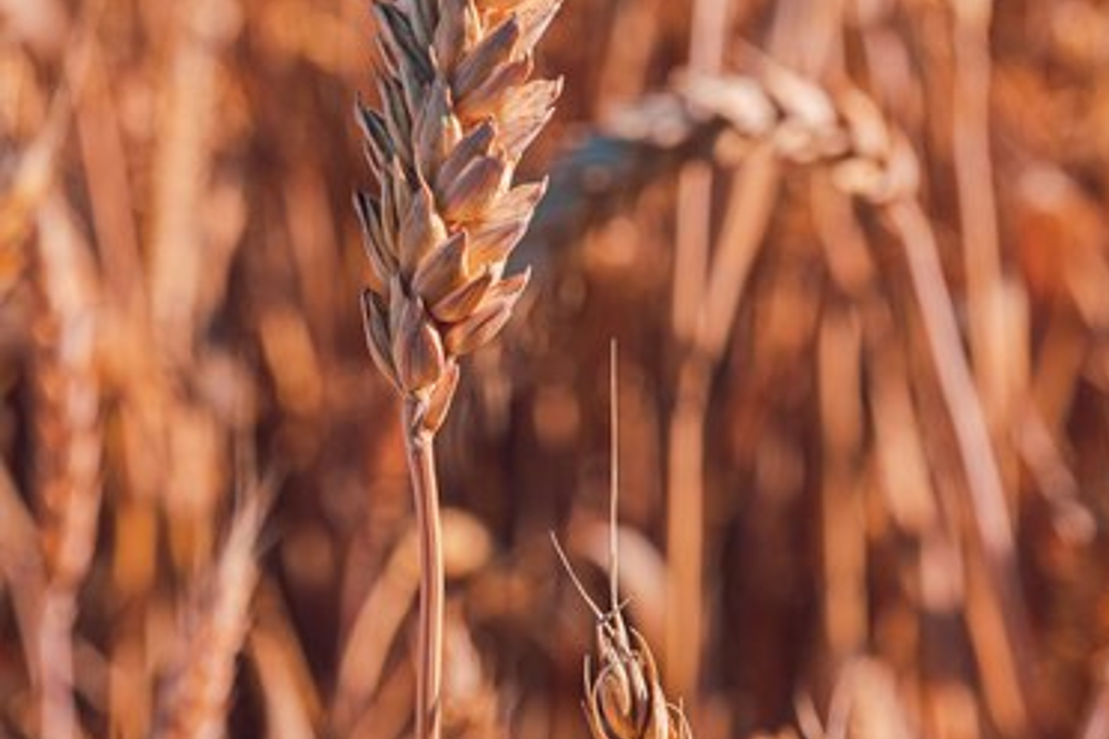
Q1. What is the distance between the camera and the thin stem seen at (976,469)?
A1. 61.3 cm

